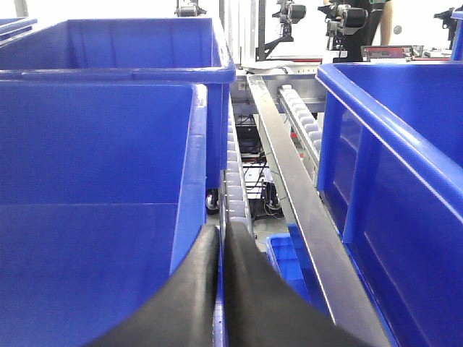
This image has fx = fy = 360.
the large glossy deep-blue plastic bin at pixel 391,173 forward separation from the fingertips along the approach axis: 7 inches
sideways alignment to the large glossy deep-blue plastic bin at pixel 391,173: Right 6 inches
